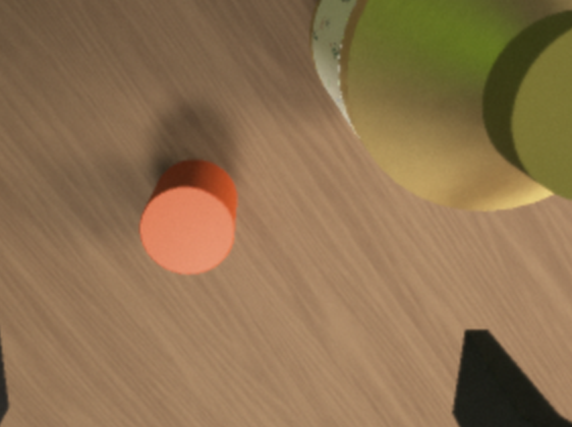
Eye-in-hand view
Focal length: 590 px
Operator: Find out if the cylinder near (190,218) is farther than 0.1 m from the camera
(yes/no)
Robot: Yes
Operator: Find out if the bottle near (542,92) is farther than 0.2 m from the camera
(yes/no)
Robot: No
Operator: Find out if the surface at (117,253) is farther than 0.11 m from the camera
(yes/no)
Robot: Yes
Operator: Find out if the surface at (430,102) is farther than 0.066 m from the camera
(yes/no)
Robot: Yes
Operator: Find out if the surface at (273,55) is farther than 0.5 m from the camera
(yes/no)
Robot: No
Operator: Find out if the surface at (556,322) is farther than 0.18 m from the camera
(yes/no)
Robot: Yes
